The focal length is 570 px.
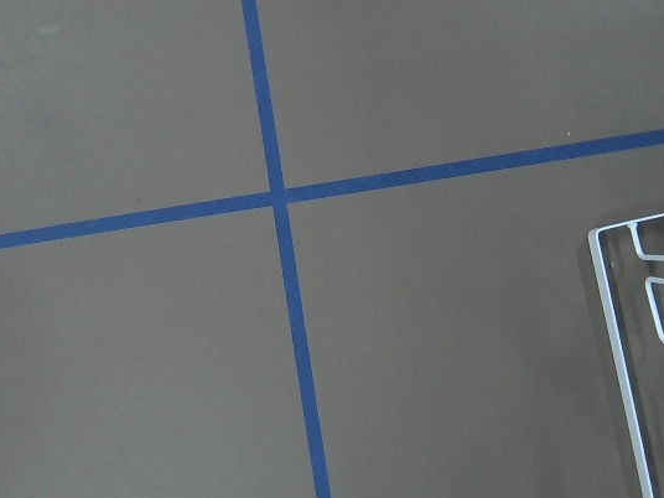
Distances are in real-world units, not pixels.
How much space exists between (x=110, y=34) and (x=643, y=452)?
1.525ft

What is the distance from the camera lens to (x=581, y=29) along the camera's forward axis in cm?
38.4

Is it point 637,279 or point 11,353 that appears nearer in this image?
point 637,279

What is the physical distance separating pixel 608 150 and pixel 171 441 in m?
0.36

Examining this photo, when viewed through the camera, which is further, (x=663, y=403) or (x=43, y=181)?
(x=43, y=181)

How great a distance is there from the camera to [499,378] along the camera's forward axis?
38.4 cm

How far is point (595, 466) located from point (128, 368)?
325mm

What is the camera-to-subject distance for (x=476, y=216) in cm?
38.8

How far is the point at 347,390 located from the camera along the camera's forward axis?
39.3 cm

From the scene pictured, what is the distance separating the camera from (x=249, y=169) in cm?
40.2

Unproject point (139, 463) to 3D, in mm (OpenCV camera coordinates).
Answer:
(-134, 150, 404)

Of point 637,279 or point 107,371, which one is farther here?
point 107,371

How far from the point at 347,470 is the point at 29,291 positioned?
0.26 m

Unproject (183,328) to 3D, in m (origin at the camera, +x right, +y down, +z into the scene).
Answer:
(-0.103, 0.056, 0.403)

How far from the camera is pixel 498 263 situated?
386mm

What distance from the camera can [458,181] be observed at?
38.9 cm

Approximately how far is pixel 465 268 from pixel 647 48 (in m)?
0.19

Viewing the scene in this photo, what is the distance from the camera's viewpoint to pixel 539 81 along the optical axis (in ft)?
1.26

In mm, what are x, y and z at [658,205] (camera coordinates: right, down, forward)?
(218, -29, 377)

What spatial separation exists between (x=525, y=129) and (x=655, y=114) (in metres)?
0.09

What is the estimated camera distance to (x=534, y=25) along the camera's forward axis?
38.6 centimetres
